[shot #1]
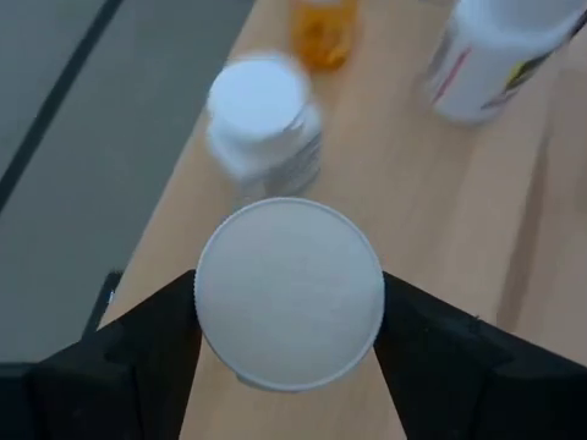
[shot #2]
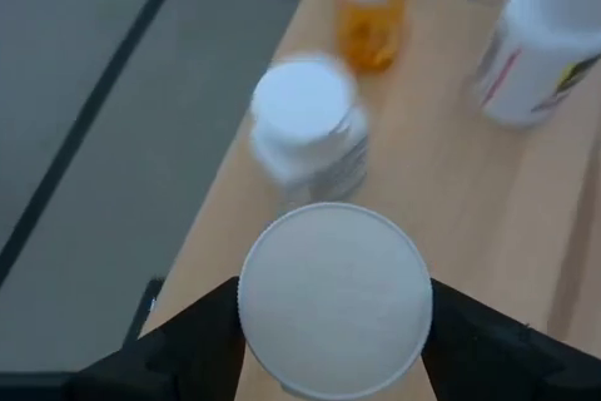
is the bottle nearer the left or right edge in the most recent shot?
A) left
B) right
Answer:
B)
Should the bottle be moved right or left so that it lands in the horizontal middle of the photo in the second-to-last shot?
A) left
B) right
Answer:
A)
